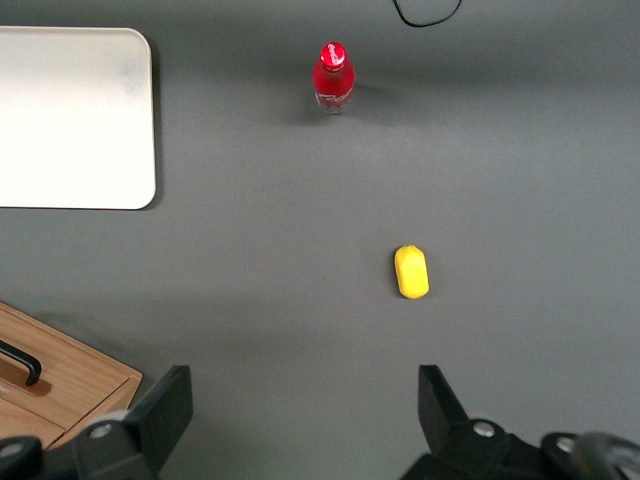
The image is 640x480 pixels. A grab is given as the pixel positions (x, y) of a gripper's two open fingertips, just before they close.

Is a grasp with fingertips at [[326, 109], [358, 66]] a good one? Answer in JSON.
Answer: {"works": false, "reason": "slips"}

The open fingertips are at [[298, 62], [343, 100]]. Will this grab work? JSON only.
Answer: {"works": false, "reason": "slips"}

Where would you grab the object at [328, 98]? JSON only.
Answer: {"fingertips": [[298, 71], [368, 70]]}

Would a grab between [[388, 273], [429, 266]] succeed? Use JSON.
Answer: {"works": true}

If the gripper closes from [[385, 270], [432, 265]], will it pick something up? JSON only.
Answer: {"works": true}

